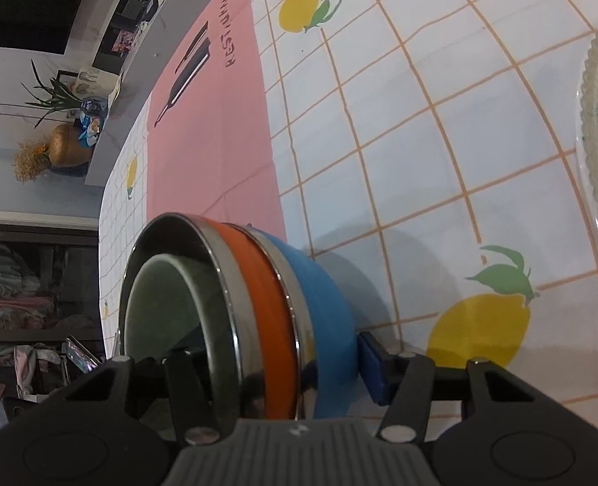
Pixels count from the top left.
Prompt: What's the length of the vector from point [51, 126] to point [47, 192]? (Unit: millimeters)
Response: 570 millimeters

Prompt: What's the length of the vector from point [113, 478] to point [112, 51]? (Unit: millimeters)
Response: 2153 millimeters

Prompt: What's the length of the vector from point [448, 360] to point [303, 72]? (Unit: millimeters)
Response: 210 millimeters

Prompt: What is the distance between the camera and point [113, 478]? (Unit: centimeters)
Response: 3.8 centimeters

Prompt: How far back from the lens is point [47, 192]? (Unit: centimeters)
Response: 205.6 centimeters

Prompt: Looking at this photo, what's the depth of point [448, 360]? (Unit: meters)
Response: 0.136 meters

